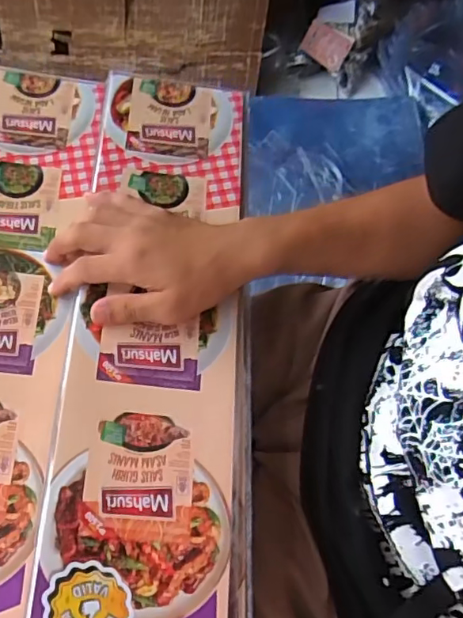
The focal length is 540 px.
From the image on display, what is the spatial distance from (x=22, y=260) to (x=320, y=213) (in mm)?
253

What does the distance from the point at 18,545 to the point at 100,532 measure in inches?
2.46

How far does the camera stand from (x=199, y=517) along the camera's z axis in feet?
1.214

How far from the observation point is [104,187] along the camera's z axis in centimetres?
48.0

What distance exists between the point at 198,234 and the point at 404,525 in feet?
0.899

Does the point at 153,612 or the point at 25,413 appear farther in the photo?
the point at 25,413

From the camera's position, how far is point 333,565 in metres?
0.460

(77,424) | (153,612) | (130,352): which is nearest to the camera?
(153,612)

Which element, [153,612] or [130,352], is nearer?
[153,612]

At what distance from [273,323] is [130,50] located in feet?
3.862

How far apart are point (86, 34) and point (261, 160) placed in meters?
0.547

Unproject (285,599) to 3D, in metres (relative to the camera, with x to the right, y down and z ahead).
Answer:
(0.041, 0.249, 0.450)

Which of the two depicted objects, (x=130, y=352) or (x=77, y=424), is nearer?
(x=77, y=424)

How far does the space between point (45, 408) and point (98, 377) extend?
4.8 cm

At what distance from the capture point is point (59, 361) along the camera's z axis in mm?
409

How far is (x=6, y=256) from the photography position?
0.449 m

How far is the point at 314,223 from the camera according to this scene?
0.451m

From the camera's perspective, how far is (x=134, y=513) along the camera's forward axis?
0.360 meters

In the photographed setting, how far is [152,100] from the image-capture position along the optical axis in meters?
0.533

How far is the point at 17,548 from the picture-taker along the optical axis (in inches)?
13.79

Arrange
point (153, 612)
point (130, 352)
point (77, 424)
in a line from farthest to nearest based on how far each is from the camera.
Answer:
point (130, 352) > point (77, 424) > point (153, 612)

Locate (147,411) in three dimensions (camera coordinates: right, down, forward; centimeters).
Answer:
(-6.7, 7.9, 39.6)

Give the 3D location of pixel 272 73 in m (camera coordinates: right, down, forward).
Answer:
(0.088, -0.630, 1.585)
